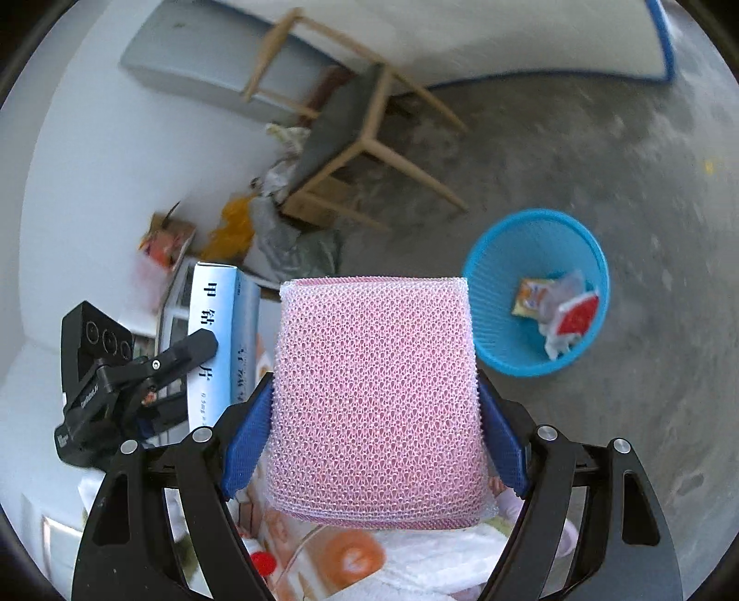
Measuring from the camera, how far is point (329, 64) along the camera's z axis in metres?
1.116

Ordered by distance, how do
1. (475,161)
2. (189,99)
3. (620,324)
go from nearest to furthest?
(620,324), (475,161), (189,99)

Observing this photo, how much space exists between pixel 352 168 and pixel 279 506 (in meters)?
1.590

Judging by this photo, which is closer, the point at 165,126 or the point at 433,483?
the point at 433,483

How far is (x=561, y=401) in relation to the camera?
0.453m

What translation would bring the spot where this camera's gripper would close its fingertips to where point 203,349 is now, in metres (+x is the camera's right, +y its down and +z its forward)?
(-0.116, -0.008, 0.033)

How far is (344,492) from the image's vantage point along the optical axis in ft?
0.285

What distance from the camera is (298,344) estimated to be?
11.4cm

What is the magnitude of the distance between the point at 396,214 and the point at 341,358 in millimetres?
986

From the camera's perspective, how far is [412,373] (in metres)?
0.107

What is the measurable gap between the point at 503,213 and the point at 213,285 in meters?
0.686

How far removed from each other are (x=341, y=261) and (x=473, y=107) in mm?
862

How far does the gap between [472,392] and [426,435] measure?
0.024 m

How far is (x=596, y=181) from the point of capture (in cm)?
45.3

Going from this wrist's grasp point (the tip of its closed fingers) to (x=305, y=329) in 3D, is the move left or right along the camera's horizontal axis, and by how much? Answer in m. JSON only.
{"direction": "left", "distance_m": 0.032}

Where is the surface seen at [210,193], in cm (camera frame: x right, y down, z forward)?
(-121.0, -81.5, 167.8)

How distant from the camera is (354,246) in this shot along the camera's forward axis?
1209mm

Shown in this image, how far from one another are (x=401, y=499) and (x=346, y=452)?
27mm

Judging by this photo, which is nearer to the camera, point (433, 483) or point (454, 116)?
point (433, 483)

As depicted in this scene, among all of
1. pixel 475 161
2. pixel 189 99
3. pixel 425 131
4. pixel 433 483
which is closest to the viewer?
pixel 433 483

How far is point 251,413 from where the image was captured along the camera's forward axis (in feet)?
0.279

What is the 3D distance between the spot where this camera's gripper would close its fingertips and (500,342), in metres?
0.430

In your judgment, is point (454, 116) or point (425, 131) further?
point (425, 131)

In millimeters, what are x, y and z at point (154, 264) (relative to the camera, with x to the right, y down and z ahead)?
(-860, -161, 839)

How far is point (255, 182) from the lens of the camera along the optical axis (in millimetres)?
1726

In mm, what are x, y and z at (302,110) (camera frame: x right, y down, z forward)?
(-270, -694, 813)

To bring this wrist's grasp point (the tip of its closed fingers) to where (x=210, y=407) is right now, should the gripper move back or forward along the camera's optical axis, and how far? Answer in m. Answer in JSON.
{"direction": "forward", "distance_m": 0.035}
